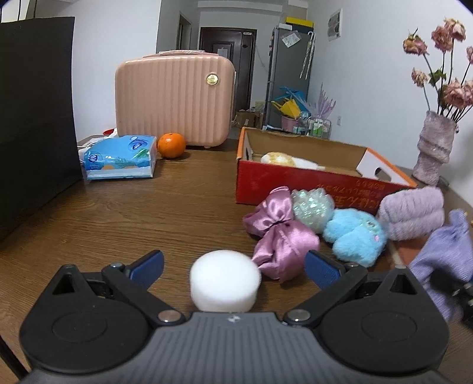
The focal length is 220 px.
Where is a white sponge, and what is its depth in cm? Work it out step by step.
Pixel: (225, 279)
Edges: (189, 279), (261, 282)
Size in the image = √((261 - 189)² + (282 - 279)²) = 72 px
True size ≈ 5.9 cm
Depth = focal length · true size / size in the image = 220 · 5.9 / 72 = 18.0 cm
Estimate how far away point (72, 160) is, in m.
0.326
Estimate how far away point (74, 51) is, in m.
1.938
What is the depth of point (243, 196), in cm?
32.2
